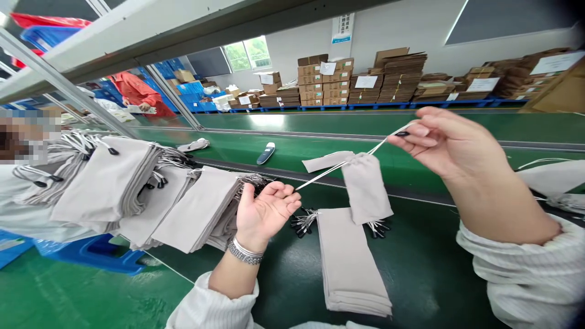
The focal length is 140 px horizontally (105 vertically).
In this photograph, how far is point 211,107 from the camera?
438.3 cm

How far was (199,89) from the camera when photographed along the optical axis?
4293 millimetres

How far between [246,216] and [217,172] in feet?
0.446

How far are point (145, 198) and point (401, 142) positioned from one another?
48.2cm

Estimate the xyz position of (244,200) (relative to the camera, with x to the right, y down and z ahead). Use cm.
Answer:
(-7.6, 7.9, 24.7)

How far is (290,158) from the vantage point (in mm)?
586

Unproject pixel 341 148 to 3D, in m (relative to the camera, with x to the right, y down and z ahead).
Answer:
(0.212, -0.096, 0.590)

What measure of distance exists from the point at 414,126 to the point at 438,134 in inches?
1.67

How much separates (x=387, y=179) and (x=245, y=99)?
4.101 m

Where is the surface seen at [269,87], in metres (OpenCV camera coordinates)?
(-0.483, -2.501, 3.451)

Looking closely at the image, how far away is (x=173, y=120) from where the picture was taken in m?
1.940

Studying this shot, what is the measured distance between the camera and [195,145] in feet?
2.421

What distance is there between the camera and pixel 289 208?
0.258 meters

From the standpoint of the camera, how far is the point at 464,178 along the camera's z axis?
0.563ft

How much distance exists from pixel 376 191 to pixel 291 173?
0.285 m

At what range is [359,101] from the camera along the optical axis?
292.4 cm

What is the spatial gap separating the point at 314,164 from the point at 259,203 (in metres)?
0.283

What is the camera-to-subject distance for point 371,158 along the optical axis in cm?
21.7
